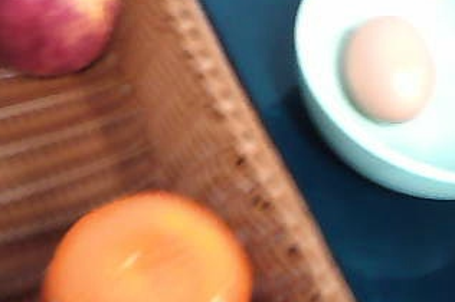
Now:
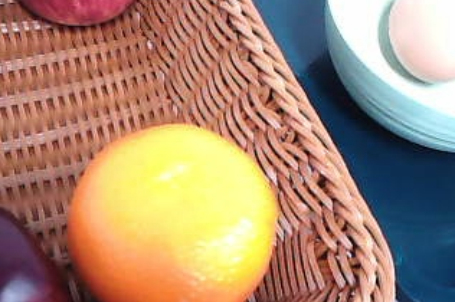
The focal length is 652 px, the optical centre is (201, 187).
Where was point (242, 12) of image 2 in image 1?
[211, 70]
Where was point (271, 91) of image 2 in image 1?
[239, 158]
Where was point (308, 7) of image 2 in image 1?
[285, 38]
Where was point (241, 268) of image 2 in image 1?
out of view
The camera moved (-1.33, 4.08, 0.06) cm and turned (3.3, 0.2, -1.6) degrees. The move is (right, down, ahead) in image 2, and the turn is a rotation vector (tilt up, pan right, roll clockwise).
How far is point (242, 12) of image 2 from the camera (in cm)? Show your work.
Same point in image 1: (211, 70)
Lens distortion: small
Corrected for the turn = (211, 70) rotated by (-3.3, -0.2, 1.6) degrees = (211, 109)
Disparity in y = 109 − 12 = 97 px
Pixels from centre = 109 − 187 = -78 px
Depth = (focal length × move down − pixels from centre × move ahead) ÷ disparity = (652 × 4.08 − (-78) × 0.06) ÷ 97 = (2660.16 − (-4.68)) ÷ 97 = 2664.84 ÷ 97 = 27.5 cm
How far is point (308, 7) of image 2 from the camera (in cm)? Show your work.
Same point in image 1: (285, 38)
Lens distortion: small
Corrected for the turn = (285, 38) rotated by (-3.3, -0.2, 1.6) degrees = (285, 79)
Disparity in y = 79 − 7 = 72 px
Pixels from centre = 79 − 187 = -108 px
Depth = (focal length × move down − pixels from centre × move ahead) ÷ disparity = (652 × 4.08 − (-108) × 0.06) ÷ 72 = (2660.16 − (-6.48)) ÷ 72 = 2666.64 ÷ 72 = 37.0 cm
